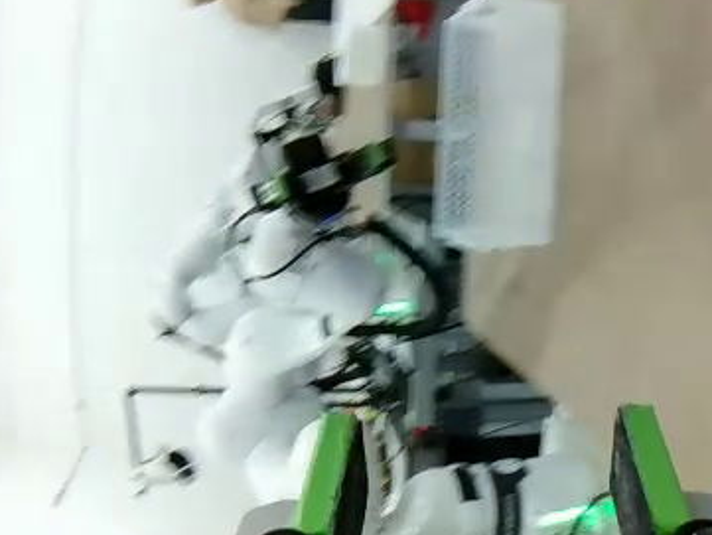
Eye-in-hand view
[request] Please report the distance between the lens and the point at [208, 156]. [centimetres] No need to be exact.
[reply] 476
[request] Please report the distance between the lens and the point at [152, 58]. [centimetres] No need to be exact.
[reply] 452
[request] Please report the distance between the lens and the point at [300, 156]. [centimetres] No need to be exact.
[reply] 74
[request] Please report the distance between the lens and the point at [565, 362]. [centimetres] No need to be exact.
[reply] 71
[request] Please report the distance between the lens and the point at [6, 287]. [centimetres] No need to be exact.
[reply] 453
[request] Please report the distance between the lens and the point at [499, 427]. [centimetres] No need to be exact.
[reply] 210
